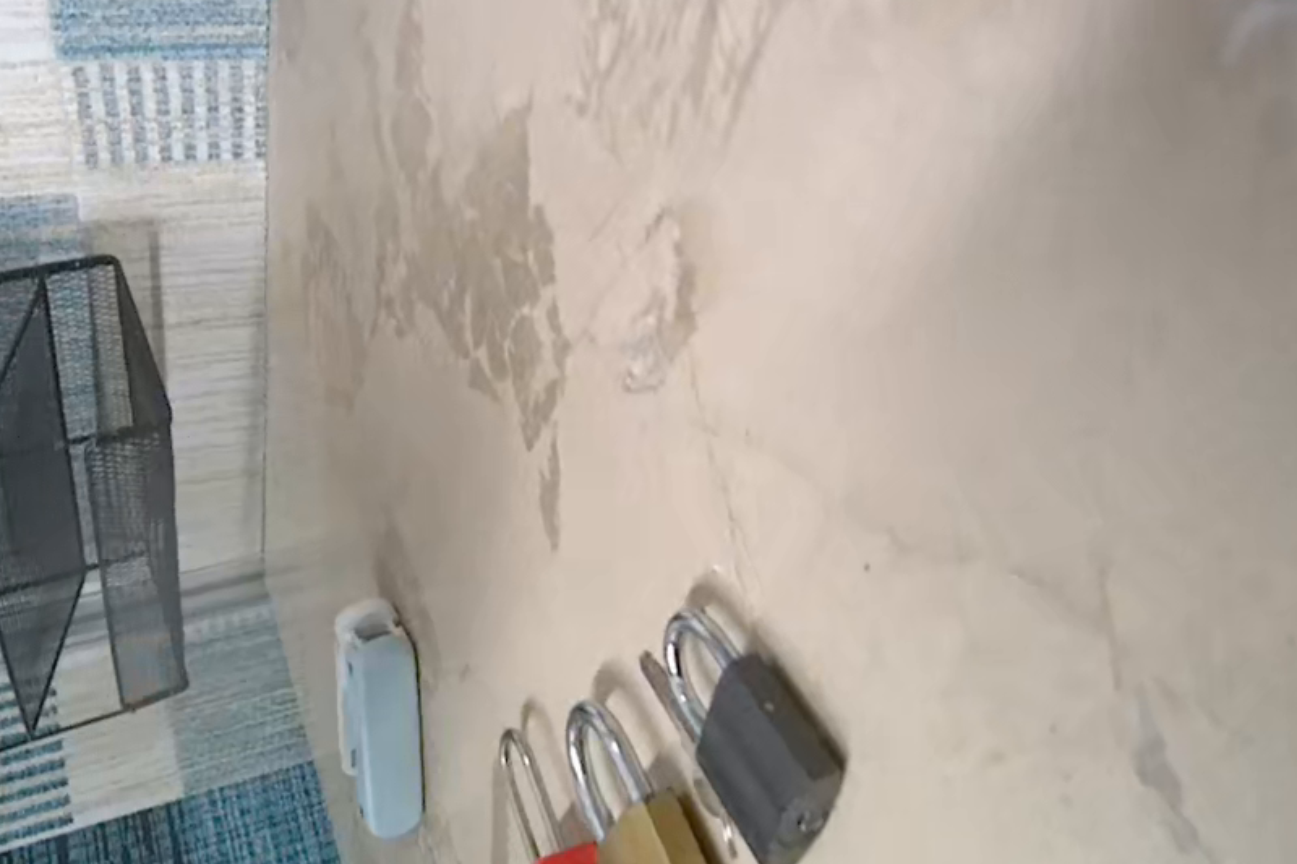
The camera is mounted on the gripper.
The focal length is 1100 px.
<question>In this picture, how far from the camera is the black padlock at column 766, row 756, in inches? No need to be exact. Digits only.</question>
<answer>8</answer>
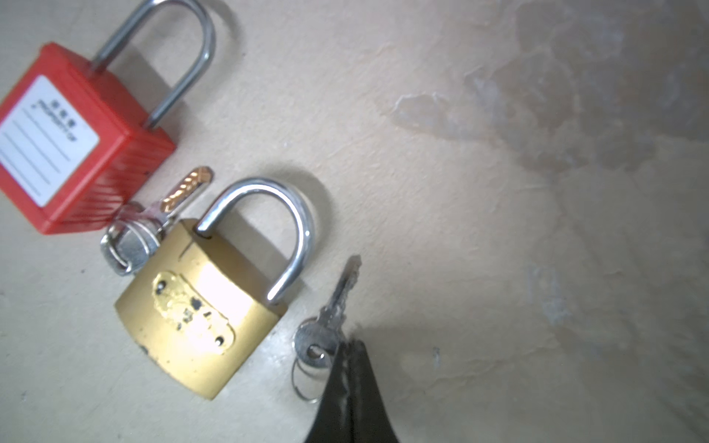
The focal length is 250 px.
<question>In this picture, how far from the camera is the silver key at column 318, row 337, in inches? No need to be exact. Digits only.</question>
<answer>4</answer>
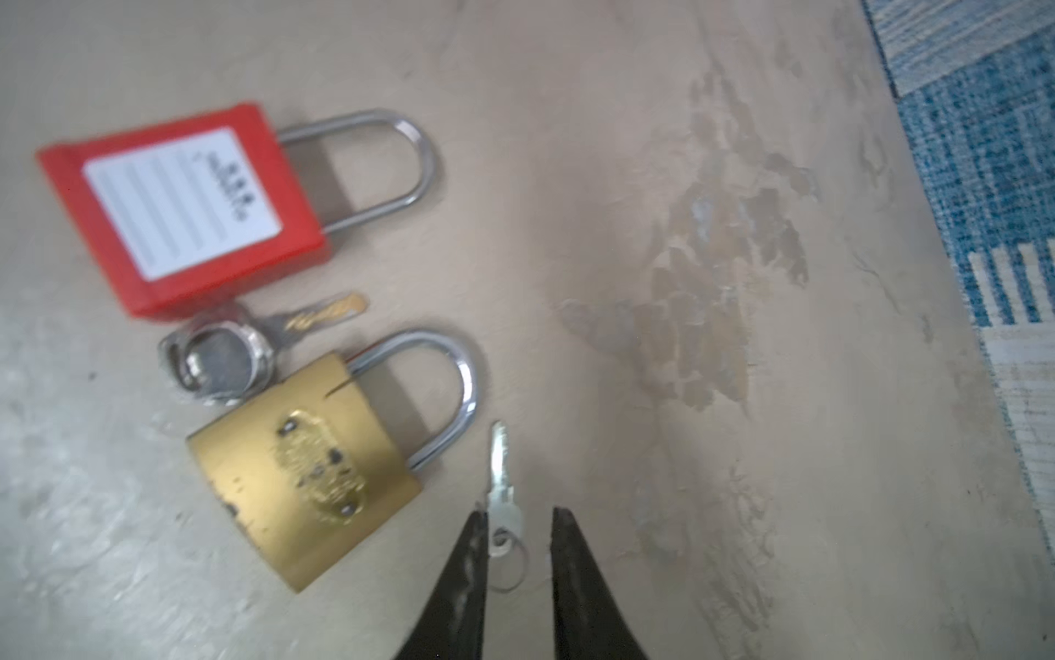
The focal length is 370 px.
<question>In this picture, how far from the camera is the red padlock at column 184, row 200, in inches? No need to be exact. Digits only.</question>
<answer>3</answer>
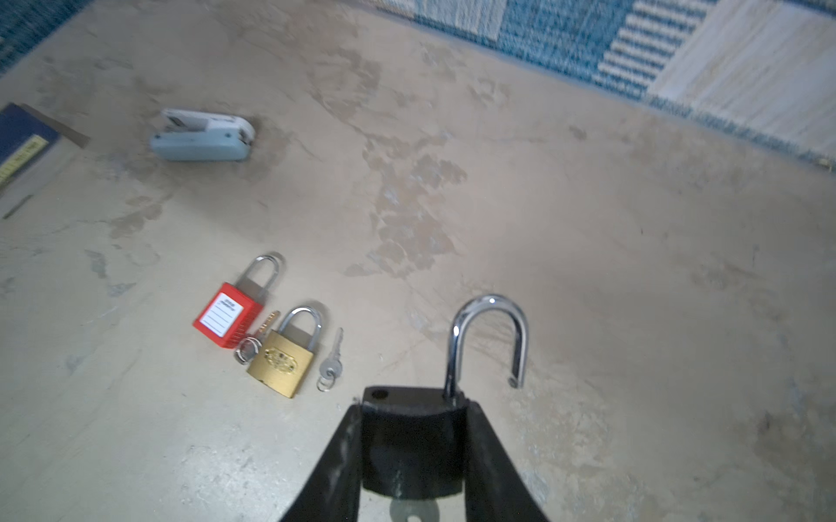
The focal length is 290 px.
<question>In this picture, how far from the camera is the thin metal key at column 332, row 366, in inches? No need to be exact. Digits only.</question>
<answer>11</answer>
